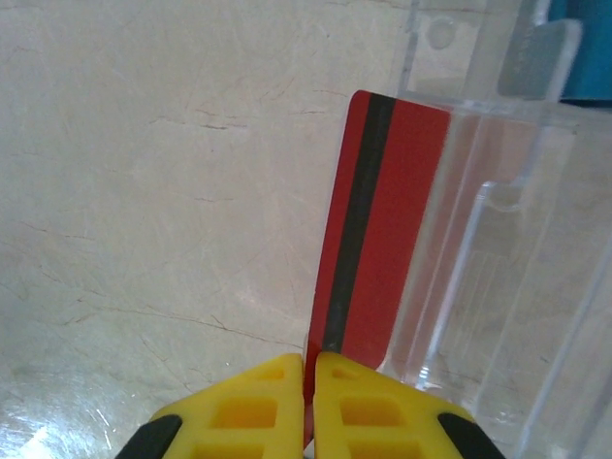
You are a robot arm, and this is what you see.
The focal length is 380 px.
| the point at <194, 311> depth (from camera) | 6.3 inches |
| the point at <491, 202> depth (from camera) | 4.5 inches |
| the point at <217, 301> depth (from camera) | 6.1 inches |
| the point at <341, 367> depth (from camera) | 3.2 inches |
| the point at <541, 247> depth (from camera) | 4.5 inches |
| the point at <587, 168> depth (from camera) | 4.2 inches |
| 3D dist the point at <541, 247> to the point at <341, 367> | 3.0 inches |
